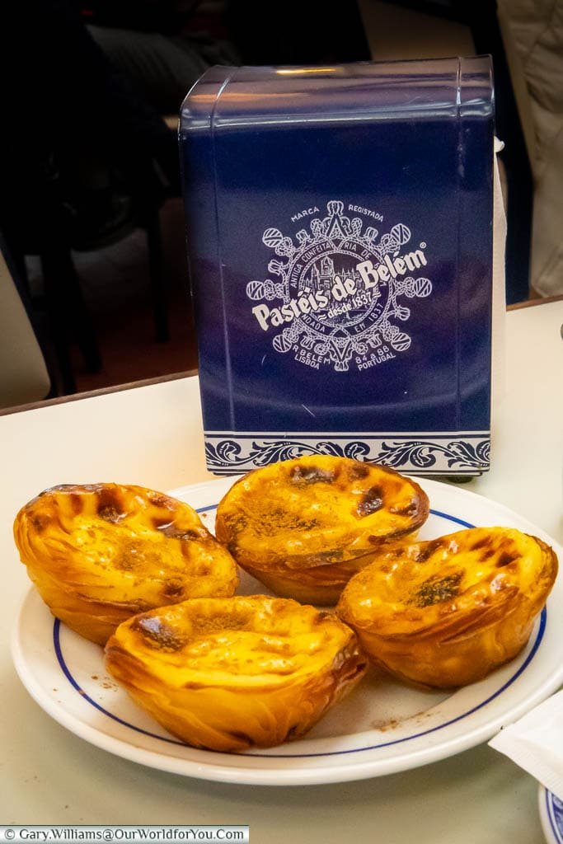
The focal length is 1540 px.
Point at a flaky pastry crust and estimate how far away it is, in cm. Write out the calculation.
Location: (235, 668)
Endpoints: (108, 666), (363, 671)
Span in the image = √((363 - 108)² + (671 - 666)²) = 255 px
True span ≈ 7.3 cm
Distance from the camera = focal length × true span / span in the image = 1540 × 7.3 / 255 = 44.1 cm
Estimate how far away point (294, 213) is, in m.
0.57
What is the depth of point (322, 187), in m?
0.57
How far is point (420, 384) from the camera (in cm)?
59.1
